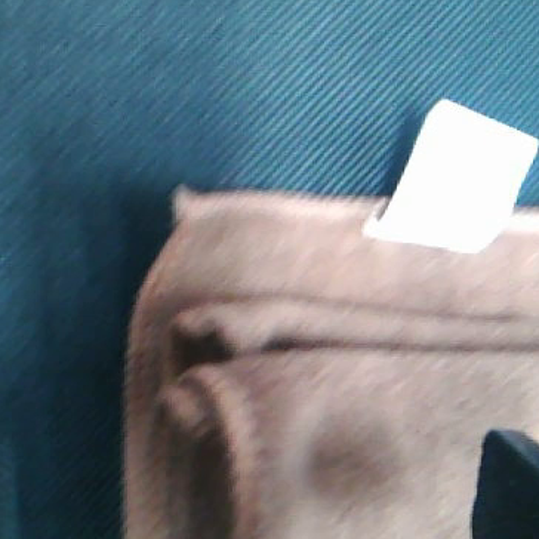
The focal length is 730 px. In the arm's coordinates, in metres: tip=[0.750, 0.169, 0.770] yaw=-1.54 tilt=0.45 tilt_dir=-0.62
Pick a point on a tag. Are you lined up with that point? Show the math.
Tag: at (450, 203)
Spot straight below the gripper: (202, 447)
Gap right in the image ≈ 0.056 m
Gap up in the image ≈ 0.052 m
Image right, in the arm's axes = (cos(yaw), sin(yaw)) = (cos(-1.54), sin(-1.54)) = (0.031, -1.000)
Image up, in the arm's axes = (-sin(yaw), cos(yaw)) = (1.000, 0.031)
Move = gap right × image right + gap up × image up = 0.056 × (0.031, -1.000) + 0.052 × (1.000, 0.031) = (0.054, -0.054) m
Target = tip + move = (0.750, 0.169) + (0.054, -0.054) = (0.804, 0.115) m
Distance to move = √(0.054² + (-0.054)²) = 0.076 m
Lined up (within 0.02 m)? 0.076 ≥ 0.02, so no
